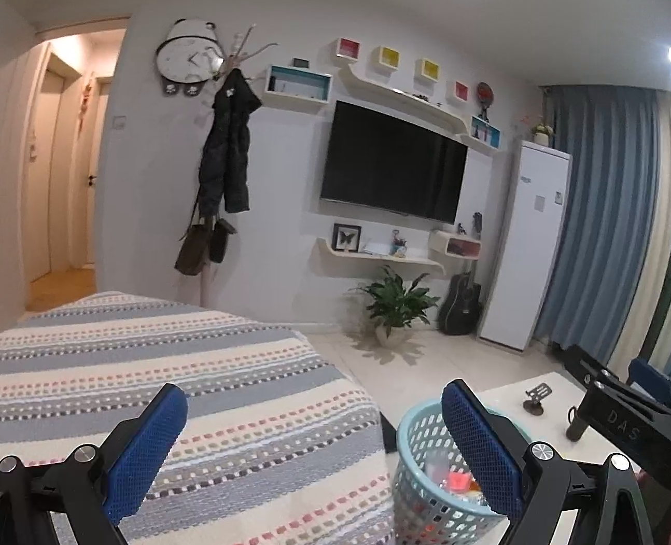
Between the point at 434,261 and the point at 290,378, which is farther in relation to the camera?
the point at 434,261

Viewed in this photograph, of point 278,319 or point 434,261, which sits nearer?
point 278,319

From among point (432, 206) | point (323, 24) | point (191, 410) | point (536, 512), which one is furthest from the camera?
point (432, 206)

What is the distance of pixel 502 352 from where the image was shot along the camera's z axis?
2357mm

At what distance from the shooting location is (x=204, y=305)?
166.2 centimetres

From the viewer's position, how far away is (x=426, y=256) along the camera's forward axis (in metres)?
2.40

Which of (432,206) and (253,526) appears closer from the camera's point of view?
(253,526)

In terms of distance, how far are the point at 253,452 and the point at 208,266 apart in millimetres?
1459

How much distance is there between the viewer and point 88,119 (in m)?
2.30

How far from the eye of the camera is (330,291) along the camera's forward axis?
2172mm

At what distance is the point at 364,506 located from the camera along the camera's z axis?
22.8cm

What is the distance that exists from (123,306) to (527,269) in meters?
2.66

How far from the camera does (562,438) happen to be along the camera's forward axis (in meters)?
0.77

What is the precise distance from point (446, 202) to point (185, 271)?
184.2cm

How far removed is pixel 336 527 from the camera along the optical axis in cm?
20.2

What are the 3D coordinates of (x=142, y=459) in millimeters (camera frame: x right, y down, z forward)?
(-53, 51, 64)

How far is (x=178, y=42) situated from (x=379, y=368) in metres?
2.33

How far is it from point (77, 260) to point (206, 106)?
2.44 meters

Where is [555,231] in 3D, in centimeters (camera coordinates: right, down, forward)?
(177.5, -36.8, 212.4)

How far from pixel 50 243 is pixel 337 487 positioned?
3644 millimetres

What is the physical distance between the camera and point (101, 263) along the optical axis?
156.0cm

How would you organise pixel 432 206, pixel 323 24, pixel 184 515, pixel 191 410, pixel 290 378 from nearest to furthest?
pixel 184 515 → pixel 191 410 → pixel 290 378 → pixel 323 24 → pixel 432 206

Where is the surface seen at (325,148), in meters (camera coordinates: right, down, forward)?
(-0.052, -0.773, 1.889)
